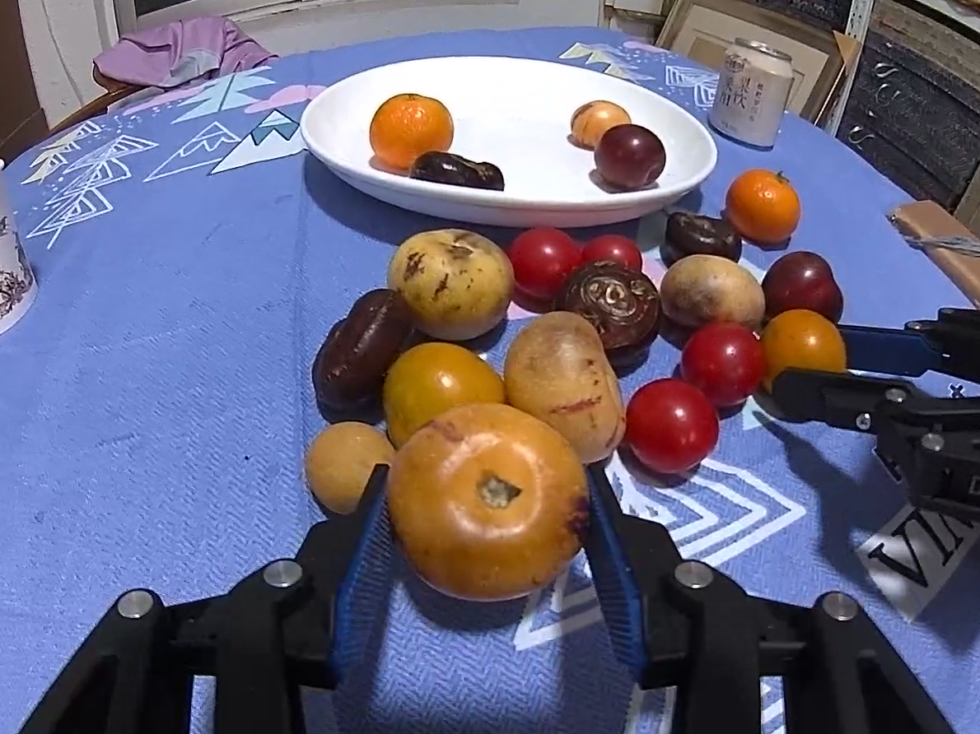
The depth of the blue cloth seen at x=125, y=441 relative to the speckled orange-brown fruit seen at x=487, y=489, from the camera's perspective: farther.
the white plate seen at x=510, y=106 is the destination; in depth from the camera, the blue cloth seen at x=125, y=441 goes farther
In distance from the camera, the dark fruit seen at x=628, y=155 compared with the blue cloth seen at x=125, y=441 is farther.
